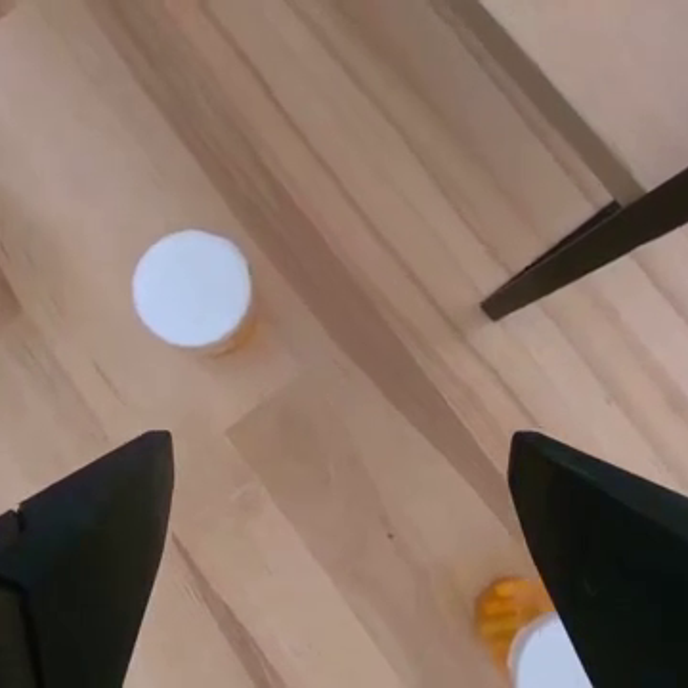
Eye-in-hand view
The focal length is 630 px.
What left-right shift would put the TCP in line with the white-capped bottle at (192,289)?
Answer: Probably 4.7cm left.
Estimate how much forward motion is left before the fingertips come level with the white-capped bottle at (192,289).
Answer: About 13.2cm.
